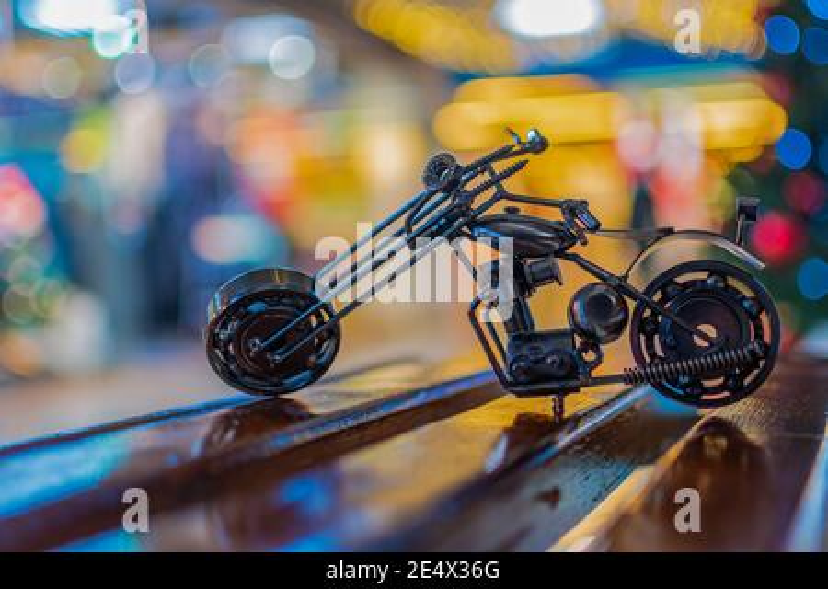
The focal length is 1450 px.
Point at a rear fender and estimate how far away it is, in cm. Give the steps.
Pixel: (696, 238)
Edge pixels: (635, 256), (760, 260)
Apparent size = sqrt((760 - 635)^2 + (260 - 256)^2) = 125 px
Actual size: about 3.7 cm
Distance = focal length * actual size / apparent size = 1450 * 3.7 / 125 = 42.9 cm
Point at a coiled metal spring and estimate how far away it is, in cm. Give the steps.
Pixel: (694, 365)
Edge pixels: (624, 380), (764, 350)
Apparent size = sqrt((764 - 624)^2 + (380 - 350)^2) = 143 px
Actual size: about 4.0 cm
Distance = focal length * actual size / apparent size = 1450 * 4.0 / 143 = 40.6 cm
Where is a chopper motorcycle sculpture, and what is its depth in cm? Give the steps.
Pixel: (663, 319)
Edge pixels: (221, 291), (773, 308)
Apparent size = sqrt((773 - 221)^2 + (308 - 291)^2) = 552 px
Actual size: about 16.0 cm
Distance = focal length * actual size / apparent size = 1450 * 16.0 / 552 = 42.0 cm
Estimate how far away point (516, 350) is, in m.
0.415
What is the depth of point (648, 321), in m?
0.423
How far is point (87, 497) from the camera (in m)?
0.342
